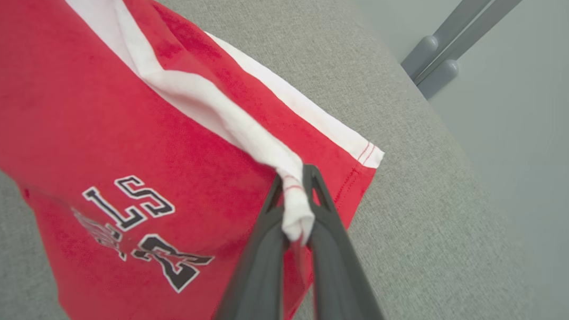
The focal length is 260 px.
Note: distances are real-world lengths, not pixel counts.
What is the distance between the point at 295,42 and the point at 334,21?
0.068 metres

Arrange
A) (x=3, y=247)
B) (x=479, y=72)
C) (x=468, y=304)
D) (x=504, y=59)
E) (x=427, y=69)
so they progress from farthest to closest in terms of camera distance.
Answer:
1. (x=427, y=69)
2. (x=479, y=72)
3. (x=504, y=59)
4. (x=468, y=304)
5. (x=3, y=247)

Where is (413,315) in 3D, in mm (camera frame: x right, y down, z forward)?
(91, 109, 183)

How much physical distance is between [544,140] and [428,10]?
319 mm

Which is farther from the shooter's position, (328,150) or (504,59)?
(504,59)

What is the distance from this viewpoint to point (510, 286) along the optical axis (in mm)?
216

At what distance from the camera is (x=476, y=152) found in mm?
544

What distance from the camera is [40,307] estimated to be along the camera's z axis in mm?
142

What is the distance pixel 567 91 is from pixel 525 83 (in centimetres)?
5.8

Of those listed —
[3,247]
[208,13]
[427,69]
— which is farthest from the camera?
[427,69]

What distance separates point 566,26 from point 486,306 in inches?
16.65

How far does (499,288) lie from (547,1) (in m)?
0.424

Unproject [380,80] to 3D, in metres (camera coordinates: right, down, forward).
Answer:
(0.099, -0.083, 0.268)

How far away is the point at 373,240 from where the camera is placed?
194 mm

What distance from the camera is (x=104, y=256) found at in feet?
0.451

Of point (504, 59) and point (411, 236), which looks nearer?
point (411, 236)

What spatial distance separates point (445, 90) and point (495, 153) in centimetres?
16.2

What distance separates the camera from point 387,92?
26.3 cm

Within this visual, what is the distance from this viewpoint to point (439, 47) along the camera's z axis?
1.710 ft

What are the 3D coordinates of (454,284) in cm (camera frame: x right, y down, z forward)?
(13.1, 9.6, 20.0)

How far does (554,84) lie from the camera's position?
1.265ft

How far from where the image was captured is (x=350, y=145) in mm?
216

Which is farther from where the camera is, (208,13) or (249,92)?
(208,13)
